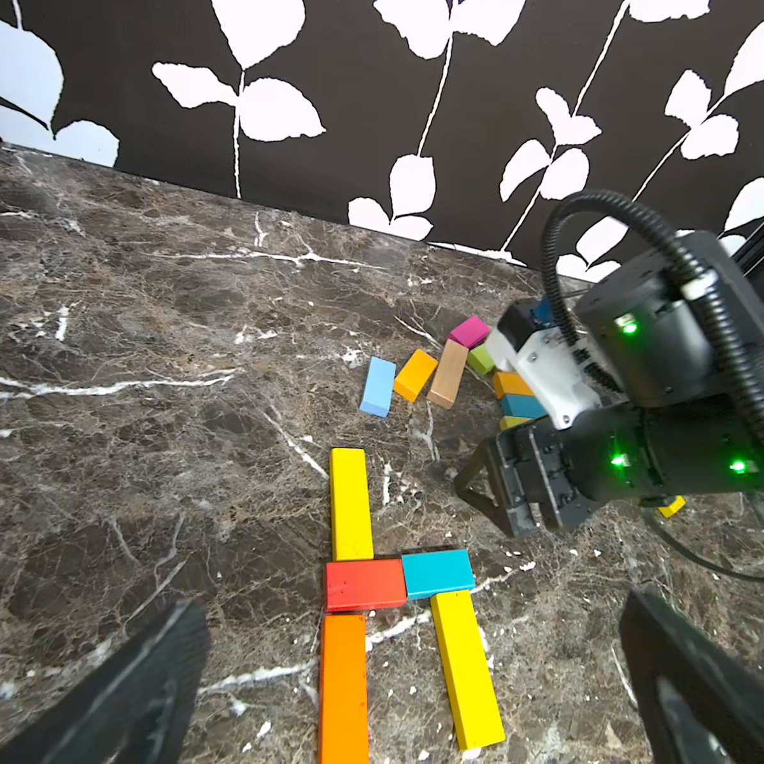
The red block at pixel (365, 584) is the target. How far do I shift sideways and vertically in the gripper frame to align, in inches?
The sideways and vertical offset from the gripper's axis to the red block at pixel (365, 584) is 1.2 inches to the left and 7.4 inches down.
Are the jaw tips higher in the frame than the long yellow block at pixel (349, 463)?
No.
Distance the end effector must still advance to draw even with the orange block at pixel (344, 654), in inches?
4.5 inches more.
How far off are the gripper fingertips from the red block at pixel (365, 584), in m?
Roughly 0.246 meters.
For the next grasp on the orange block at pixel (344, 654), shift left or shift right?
Should be left.
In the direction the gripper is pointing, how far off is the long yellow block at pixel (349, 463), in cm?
23.8 centimeters from the fingertips.
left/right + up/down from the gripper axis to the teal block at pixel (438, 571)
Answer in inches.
The in-plane displacement from the gripper axis to the teal block at pixel (438, 571) amounts to 1.0 inches to the right and 7.9 inches down.
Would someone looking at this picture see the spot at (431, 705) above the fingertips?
No.
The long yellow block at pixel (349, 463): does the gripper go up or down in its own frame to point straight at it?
The gripper should go down.
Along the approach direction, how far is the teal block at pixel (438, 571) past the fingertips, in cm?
Around 17.6 centimeters to go.
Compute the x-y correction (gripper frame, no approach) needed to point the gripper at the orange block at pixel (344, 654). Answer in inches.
Move 1.7 inches to the left and 7.9 inches down.
